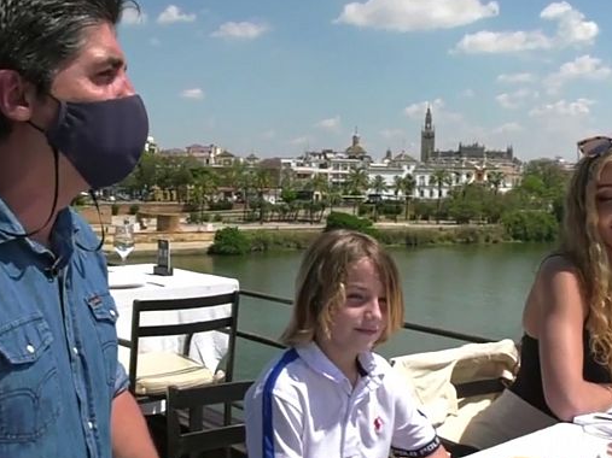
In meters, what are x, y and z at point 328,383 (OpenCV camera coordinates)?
(0.06, 0.40, 1.91)

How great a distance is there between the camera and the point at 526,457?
166 centimetres

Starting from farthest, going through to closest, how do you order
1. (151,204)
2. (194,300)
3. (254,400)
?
(151,204) → (194,300) → (254,400)

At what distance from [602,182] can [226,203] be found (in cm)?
7242

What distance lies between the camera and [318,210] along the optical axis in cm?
7023

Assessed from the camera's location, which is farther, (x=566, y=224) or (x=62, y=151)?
(x=566, y=224)

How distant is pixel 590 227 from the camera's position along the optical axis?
2.51 metres

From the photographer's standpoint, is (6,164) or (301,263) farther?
(301,263)

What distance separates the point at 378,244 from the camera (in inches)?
82.5

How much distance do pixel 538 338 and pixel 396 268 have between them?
64 cm

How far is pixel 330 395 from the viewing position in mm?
1902

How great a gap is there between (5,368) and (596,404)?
1.81 metres

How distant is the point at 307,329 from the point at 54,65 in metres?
1.10

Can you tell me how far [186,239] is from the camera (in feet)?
140

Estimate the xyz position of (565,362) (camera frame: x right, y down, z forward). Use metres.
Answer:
(0.76, 0.39, 2.28)

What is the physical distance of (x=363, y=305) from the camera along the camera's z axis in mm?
1985

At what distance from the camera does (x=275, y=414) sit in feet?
5.90

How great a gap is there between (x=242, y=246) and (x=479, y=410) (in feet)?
132

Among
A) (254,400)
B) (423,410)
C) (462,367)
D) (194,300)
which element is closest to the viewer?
(254,400)

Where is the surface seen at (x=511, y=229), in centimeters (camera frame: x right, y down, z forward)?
(1430, 3, 5368)

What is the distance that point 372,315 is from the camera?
1981 mm

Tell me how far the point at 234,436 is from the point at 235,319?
6.35 ft

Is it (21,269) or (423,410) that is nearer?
(21,269)
